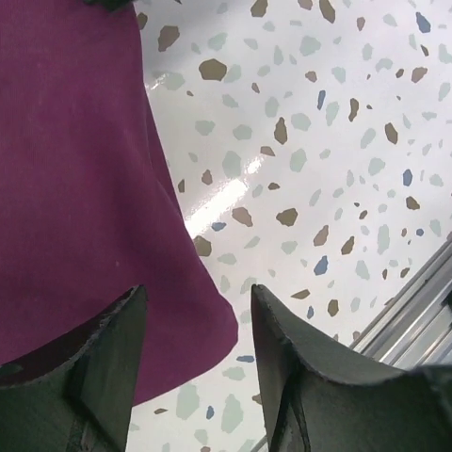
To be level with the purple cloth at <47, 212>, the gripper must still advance 6.1 cm.
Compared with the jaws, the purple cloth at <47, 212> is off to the left.
